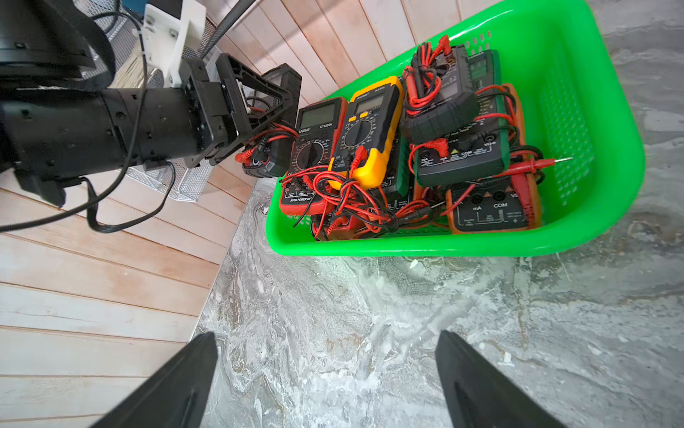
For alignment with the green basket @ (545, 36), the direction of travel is right.
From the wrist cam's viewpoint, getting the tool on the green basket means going up.
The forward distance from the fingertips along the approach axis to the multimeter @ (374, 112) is 24.0 centimetres.
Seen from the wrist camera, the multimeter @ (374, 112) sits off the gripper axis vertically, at 5.9 centimetres up.
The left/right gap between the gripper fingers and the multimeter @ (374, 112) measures 5.2 centimetres right.
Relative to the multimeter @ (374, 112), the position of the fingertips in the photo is lower.
